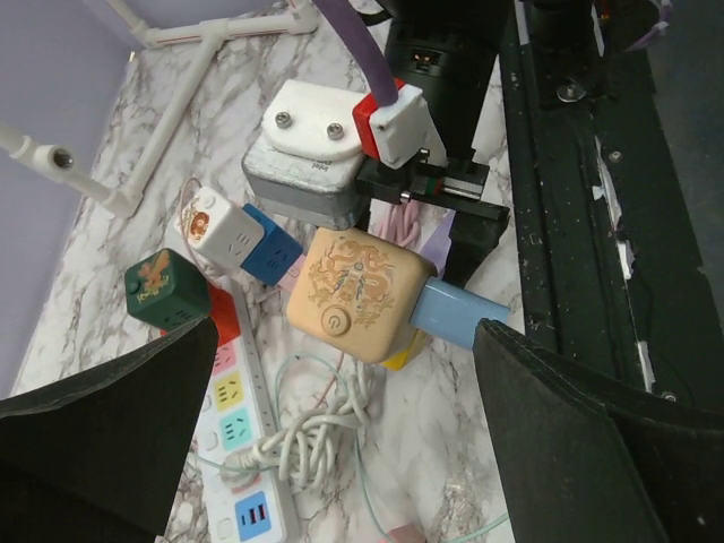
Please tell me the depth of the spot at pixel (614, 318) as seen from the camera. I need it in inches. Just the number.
16

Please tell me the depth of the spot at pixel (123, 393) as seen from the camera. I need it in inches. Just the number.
4

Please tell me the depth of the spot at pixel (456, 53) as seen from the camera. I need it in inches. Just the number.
8

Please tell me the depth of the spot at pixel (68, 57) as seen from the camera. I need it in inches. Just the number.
31

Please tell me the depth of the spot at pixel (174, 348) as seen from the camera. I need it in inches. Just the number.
5

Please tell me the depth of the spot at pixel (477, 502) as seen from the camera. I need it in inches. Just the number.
15

